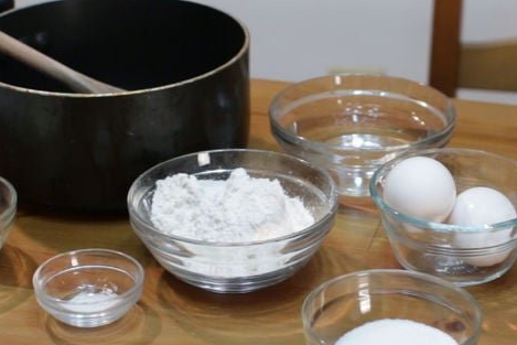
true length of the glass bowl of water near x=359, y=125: 132mm.
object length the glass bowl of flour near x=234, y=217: 124mm.
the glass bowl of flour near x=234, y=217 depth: 1025mm.
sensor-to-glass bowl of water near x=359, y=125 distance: 1213mm.
